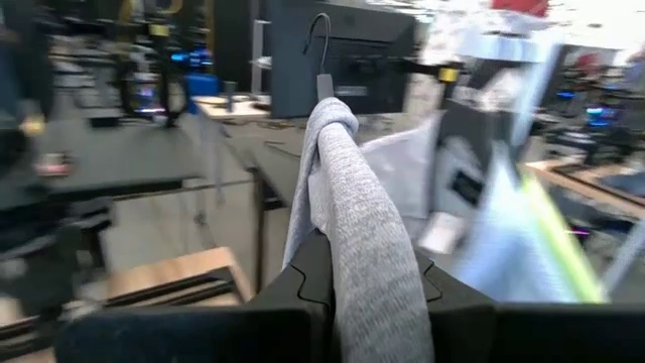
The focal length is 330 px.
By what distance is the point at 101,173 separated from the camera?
3.045 feet

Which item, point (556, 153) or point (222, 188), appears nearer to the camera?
point (556, 153)

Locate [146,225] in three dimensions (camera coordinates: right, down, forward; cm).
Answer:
(-126.4, 32.2, 237.8)

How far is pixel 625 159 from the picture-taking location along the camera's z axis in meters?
2.057

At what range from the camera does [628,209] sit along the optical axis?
1.617m

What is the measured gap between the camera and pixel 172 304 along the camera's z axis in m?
0.777

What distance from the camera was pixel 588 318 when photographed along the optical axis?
35mm

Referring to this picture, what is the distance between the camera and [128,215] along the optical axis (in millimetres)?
2468

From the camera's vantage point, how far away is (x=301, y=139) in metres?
1.368

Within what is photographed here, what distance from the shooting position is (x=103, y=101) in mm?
1241

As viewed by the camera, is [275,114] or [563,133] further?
[563,133]

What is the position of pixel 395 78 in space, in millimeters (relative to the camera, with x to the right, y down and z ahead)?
(278, -375, 1183)

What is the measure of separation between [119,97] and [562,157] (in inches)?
101.88

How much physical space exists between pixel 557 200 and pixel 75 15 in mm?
2784

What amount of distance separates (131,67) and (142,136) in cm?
25.9

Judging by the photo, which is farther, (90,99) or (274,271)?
(274,271)

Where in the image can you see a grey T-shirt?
(347, 202)

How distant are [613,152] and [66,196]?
2.809m

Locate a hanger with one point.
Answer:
(325, 87)
